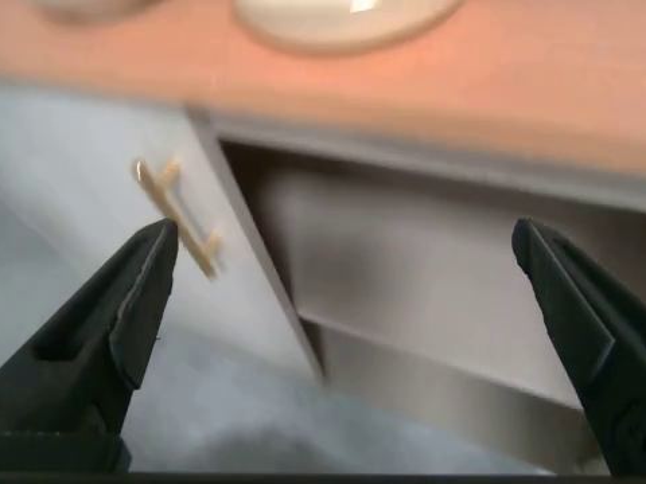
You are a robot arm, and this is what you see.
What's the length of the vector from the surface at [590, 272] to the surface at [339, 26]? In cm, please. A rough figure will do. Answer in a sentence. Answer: The Euclidean distance from the surface at [590, 272] to the surface at [339, 26] measures 18cm.
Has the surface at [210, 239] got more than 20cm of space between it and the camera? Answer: Yes
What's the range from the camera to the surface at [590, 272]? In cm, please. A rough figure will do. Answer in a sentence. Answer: From where the picture was taken, the surface at [590, 272] is about 10cm away.
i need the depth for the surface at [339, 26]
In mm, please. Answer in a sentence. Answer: From the lens, the surface at [339, 26] is about 221mm away.
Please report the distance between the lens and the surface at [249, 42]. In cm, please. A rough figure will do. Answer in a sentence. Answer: The z-distance from the camera to the surface at [249, 42] is 22cm.
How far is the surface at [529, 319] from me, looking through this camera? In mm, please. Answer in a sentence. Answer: The depth of the surface at [529, 319] is 458mm.
